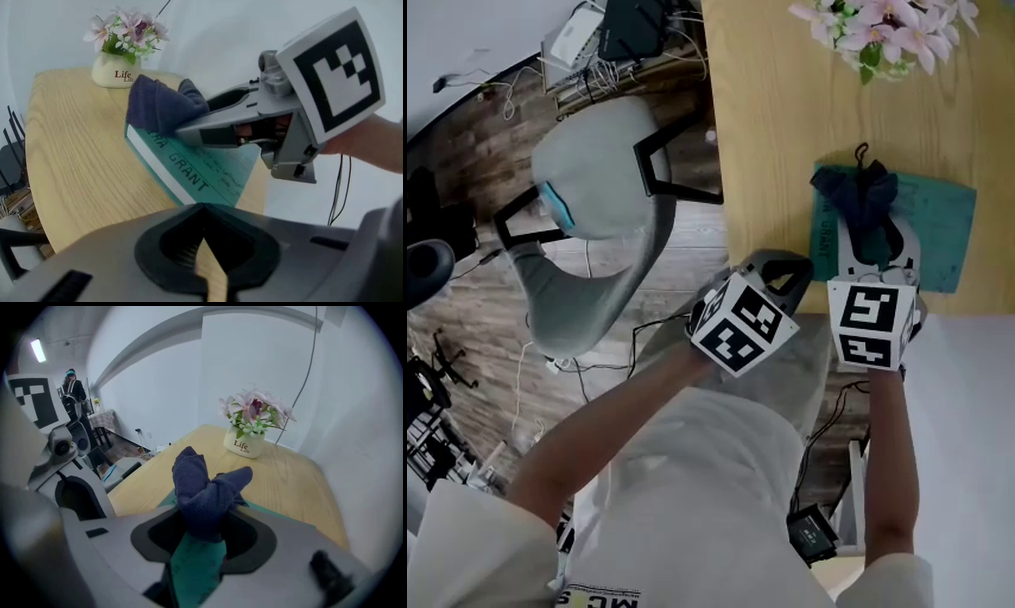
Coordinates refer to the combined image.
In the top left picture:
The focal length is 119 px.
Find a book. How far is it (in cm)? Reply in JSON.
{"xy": [195, 168], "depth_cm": 13.5}
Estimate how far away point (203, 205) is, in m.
0.081
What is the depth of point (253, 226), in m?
0.050
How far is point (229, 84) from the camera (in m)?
0.504
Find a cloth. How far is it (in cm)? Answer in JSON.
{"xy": [156, 104], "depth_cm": 11.3}
